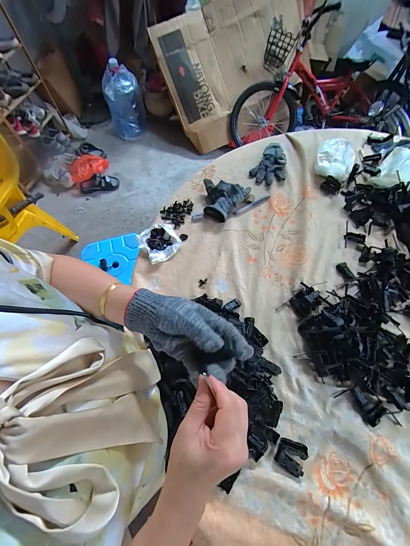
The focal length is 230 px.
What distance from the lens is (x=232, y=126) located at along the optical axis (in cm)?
187.0

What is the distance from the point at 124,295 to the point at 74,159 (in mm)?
2157

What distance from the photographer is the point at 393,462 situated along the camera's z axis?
16.19 inches

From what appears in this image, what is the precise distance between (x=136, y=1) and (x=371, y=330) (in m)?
2.690

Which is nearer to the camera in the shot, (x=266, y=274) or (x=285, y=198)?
(x=266, y=274)

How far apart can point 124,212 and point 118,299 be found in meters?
1.615

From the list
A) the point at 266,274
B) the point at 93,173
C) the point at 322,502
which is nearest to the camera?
the point at 322,502

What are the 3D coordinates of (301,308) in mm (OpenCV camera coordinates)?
(219, 81, 531)

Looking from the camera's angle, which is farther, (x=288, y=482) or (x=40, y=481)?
(x=288, y=482)

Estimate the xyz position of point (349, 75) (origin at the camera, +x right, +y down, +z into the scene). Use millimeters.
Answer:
(1160, -1584, 1872)

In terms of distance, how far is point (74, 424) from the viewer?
190mm

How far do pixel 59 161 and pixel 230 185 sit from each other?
6.798 ft

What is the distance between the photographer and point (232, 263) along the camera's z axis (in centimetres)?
58.8

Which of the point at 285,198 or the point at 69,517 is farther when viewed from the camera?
the point at 285,198

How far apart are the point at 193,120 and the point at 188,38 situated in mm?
675

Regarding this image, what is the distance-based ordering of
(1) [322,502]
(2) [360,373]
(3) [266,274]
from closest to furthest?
1. (1) [322,502]
2. (2) [360,373]
3. (3) [266,274]

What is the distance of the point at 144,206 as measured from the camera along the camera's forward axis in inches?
70.69

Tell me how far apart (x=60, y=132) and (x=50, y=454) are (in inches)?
102.57

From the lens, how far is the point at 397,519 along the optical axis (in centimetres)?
38.3

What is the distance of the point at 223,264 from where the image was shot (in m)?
0.585

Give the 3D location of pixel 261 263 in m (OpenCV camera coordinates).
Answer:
(0.143, -0.024, 0.587)

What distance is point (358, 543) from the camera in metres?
0.375

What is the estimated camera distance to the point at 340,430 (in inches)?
16.76
